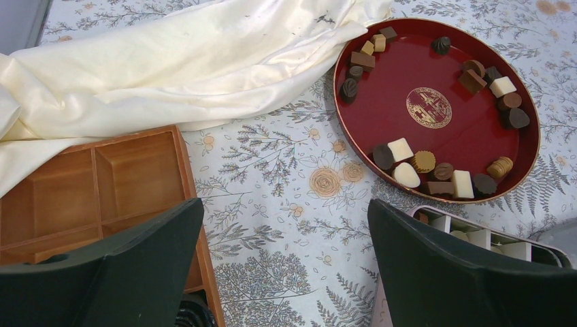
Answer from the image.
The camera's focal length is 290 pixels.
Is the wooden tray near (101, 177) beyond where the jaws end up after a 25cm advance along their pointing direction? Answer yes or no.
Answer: no
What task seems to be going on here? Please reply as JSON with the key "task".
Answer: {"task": "possibly sorting or moving chocolates between a tray and divided containers"}
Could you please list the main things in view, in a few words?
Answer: Chocolates, red oval tray, wooden compartment tray, cream cloth, patterned tablecloth, light divided container, black coiled item, gripper jaws
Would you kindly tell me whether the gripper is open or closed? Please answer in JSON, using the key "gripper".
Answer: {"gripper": "open"}
